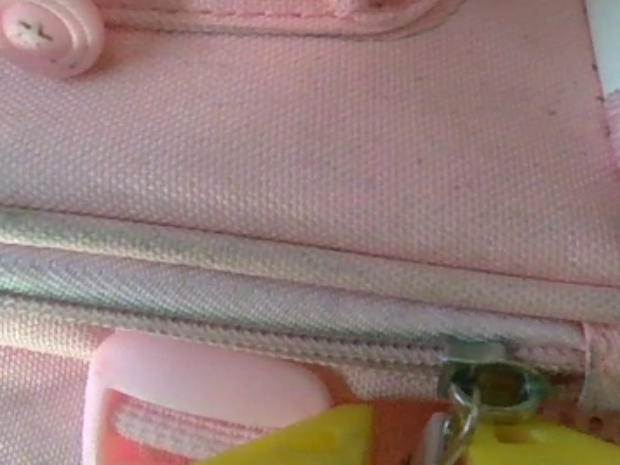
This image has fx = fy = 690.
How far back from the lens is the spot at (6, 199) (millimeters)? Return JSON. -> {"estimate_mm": 93}
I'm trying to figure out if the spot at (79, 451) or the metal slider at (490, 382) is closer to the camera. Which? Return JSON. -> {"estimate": "metal slider at (490, 382)"}
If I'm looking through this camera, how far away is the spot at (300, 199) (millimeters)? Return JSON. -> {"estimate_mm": 88}
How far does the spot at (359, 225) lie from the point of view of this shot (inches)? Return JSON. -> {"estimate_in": 3.4}
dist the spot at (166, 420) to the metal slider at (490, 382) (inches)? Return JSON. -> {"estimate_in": 1.7}
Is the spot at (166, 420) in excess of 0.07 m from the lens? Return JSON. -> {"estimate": true}
